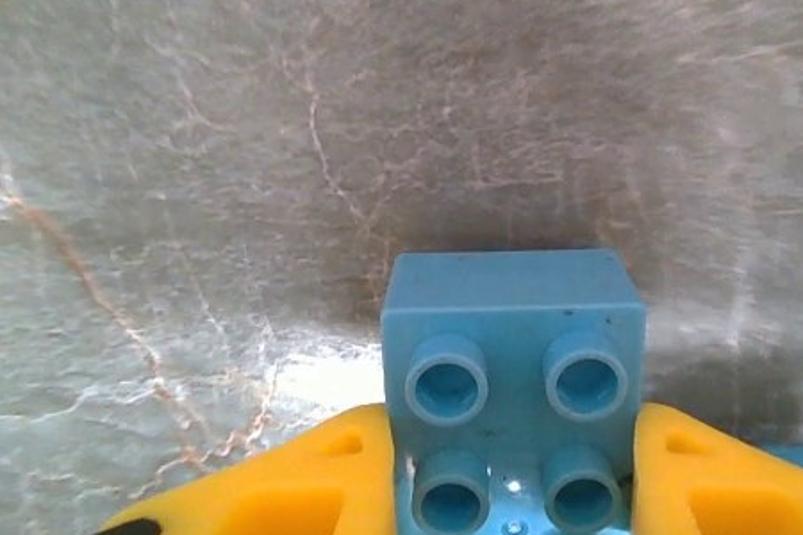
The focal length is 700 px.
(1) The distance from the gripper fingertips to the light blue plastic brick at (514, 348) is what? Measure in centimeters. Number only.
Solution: 1.7
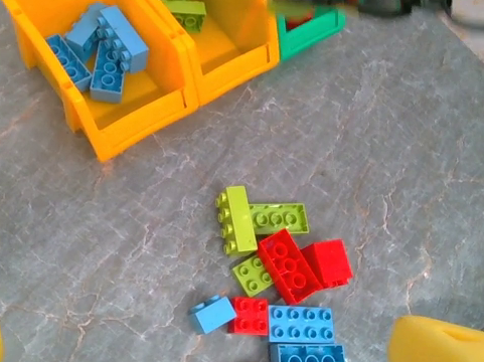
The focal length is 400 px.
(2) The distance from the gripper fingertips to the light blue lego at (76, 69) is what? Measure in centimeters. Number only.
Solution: 38.0
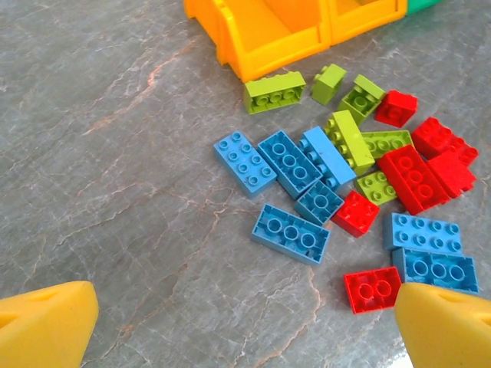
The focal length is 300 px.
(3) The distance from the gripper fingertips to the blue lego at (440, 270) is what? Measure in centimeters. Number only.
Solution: 24.7
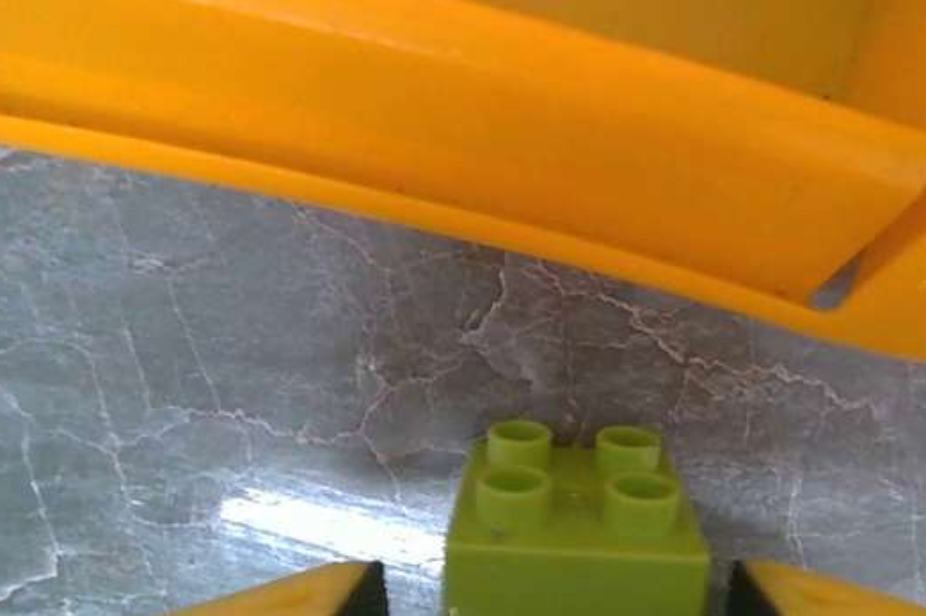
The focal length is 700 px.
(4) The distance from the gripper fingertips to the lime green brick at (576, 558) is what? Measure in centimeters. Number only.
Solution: 1.3
